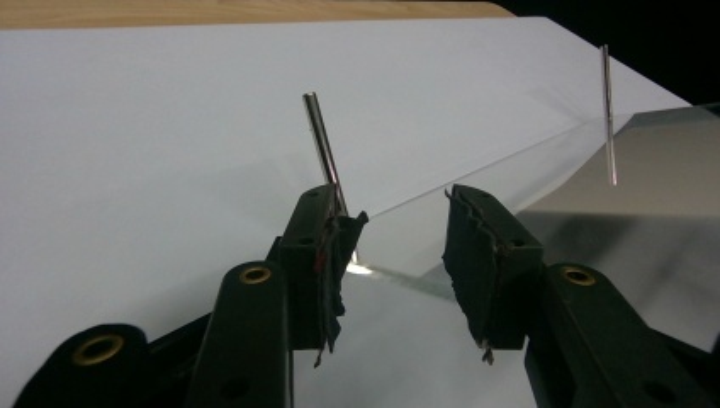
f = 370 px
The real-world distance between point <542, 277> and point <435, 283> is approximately 4.2 inches.
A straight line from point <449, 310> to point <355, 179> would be 3.4 inches long.
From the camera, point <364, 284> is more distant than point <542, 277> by 3.6 inches.
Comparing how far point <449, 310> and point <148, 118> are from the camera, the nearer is point <449, 310>.
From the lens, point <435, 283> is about 6.9 inches away.
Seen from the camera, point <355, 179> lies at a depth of 8.3 inches.
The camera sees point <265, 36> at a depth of 11.6 inches.
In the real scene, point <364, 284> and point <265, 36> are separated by 9.0 inches, point to point.
